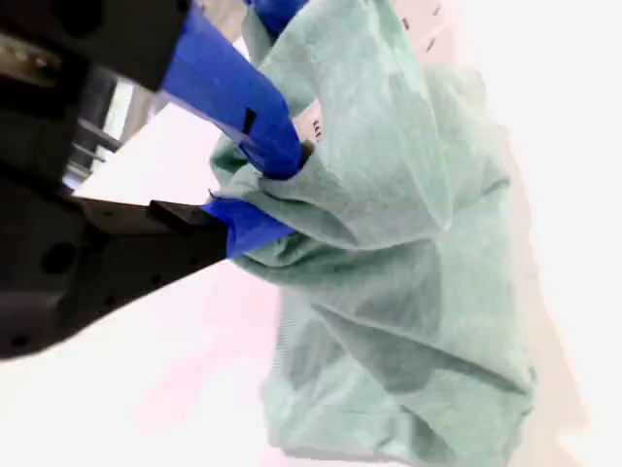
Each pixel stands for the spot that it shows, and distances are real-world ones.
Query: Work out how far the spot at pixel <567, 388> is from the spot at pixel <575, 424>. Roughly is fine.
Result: approx. 12 mm
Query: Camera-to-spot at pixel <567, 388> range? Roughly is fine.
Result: approx. 143 mm
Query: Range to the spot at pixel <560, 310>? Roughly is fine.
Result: approx. 153 mm
